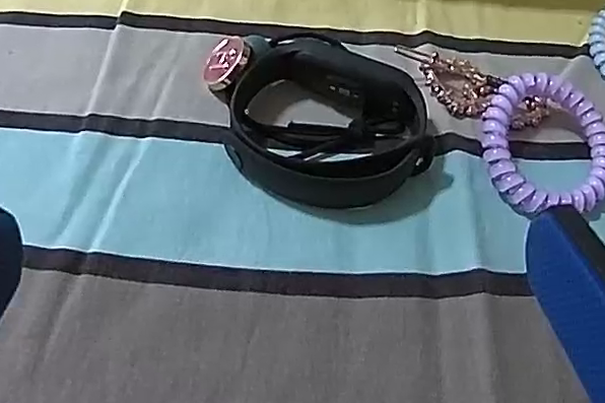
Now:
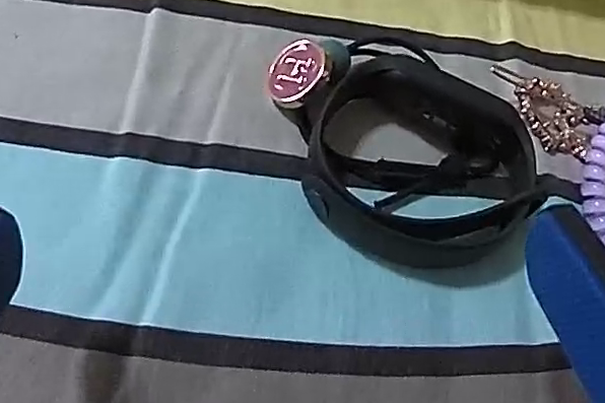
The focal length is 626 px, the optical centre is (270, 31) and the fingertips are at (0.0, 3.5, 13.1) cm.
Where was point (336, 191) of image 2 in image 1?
[252, 148]
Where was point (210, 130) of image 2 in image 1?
[155, 109]
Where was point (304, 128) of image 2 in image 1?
[229, 103]
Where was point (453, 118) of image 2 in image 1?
[355, 88]
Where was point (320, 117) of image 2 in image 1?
[234, 92]
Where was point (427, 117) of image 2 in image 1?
[334, 89]
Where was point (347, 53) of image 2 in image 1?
[268, 46]
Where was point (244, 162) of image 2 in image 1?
[180, 132]
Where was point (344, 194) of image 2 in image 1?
[259, 151]
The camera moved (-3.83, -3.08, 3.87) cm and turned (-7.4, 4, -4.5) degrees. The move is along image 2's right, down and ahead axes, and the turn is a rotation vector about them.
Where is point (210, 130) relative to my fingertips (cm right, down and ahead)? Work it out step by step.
Same point in image 1: (155, 109)
Lens distortion: small
Without the rotation = (155, 109) rotated by (7.4, -4, 4.5) degrees = (107, 17)
Parallax in y = 17 - 130 = -113 px
Pixels from centre = 17 - 31 = -14 px
Depth = (focal length × move down - pixels from centre × move ahead) / parallax = (626 × (-3.08) - (-14) × 3.87) / (-113) = (-1928.08 - (-54.18)) / (-113) = -1873.9 / (-113) = 16.6 cm
Right of the camera = (x - centre x) × depth / focal length = (210 - 270) × 16.6 / 626 = -1.6 cm
Down from the camera = (y - centre y) × depth / focal length = (130 - 31) × 16.6 / 626 = 2.6 cm
From the fingertips = (right, down, depth) - fingertips = (-1.6, 2.6, 16.6) - (0.0, 3.5, 13.1) = (-1.6, -0.9, 3.5) cm
Would the fingertips close on that exact spot? no
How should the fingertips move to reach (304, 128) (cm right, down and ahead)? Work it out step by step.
Same point in image 1: (229, 103)
Lens distortion: small
Without the rotation = (229, 103) rotated by (7.4, -4, 4.5) degrees = (183, 17)
Parallax in x = 183 - 304 = -121 px
Pixels from centre = 183 - 270 = -87 px
Depth = (focal length × move right - pixels from centre × move ahead) / parallax = (626 × (-3.83) - (-87) × 3.87) / (-121) = (-2397.58 - (-336.69)) / (-121) = -2060.89 / (-121) = 17.0 cm
Right of the camera = (x - centre x) × depth / focal length = (304 - 270) × 17.0 / 626 = 0.9 cm
Down from the camera = (y - centre y) × depth / focal length = (128 - 31) × 17.0 / 626 = 2.6 cm
From the fingertips = (right, down, depth) - fingertips = (0.9, 2.6, 17.0) - (0.0, 3.5, 13.1) = (0.9, -0.9, 3.9) cm
Would the fingertips close on that exact spot? no
